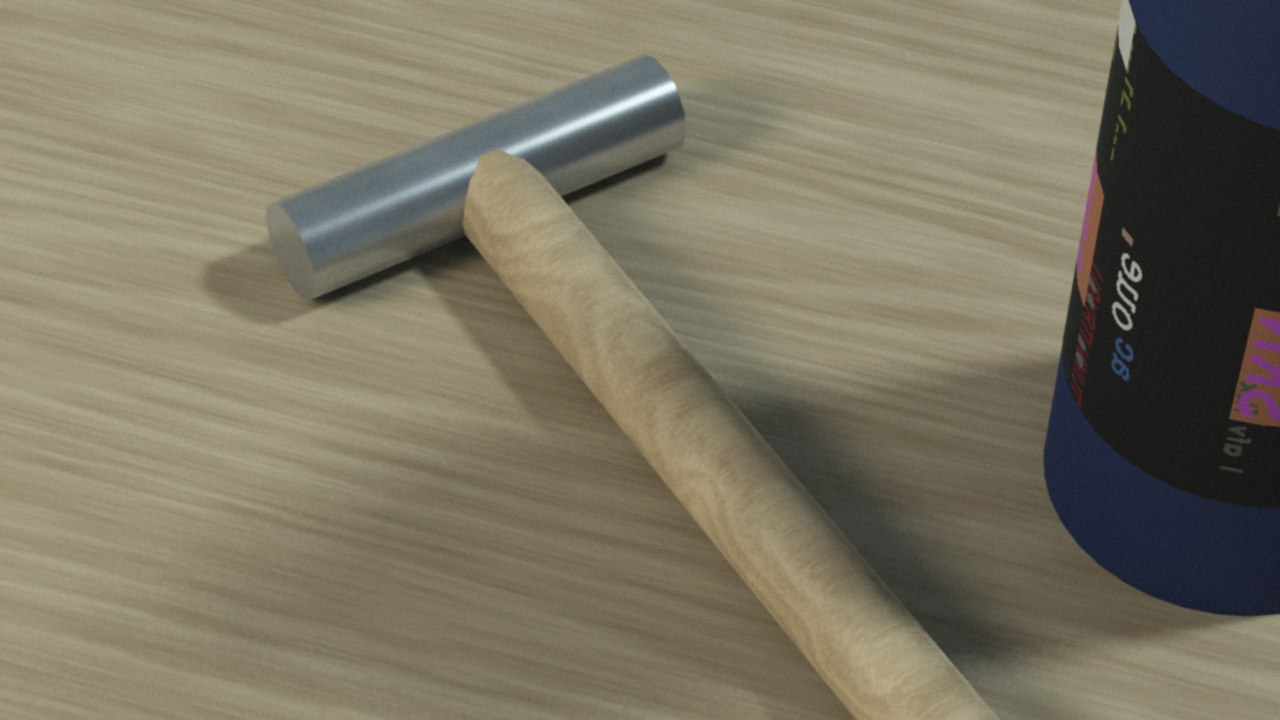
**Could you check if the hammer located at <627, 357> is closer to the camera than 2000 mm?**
yes

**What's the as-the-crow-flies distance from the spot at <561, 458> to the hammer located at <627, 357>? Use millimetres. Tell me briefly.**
The Euclidean distance from the spot at <561, 458> to the hammer located at <627, 357> measures 31 mm.

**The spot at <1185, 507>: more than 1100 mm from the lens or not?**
no

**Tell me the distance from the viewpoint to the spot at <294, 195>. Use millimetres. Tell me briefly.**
From the lens, the spot at <294, 195> is about 852 mm away.

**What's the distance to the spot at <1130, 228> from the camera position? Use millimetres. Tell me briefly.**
The depth of the spot at <1130, 228> is 737 mm.

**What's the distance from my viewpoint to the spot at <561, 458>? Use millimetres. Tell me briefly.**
Relative to the camera, the spot at <561, 458> sits at a depth of 827 mm.

